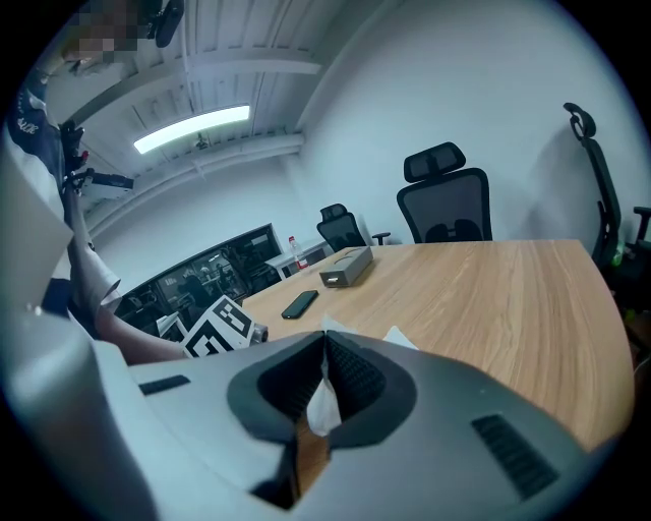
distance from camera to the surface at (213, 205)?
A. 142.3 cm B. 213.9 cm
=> B
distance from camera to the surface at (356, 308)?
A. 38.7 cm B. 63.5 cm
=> A
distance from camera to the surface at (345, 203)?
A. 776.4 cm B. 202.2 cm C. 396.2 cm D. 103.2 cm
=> B
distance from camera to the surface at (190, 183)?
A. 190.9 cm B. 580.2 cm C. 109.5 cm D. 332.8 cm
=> A
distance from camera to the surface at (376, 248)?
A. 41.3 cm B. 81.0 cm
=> B
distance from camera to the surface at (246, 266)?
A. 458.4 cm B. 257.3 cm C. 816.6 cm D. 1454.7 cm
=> B
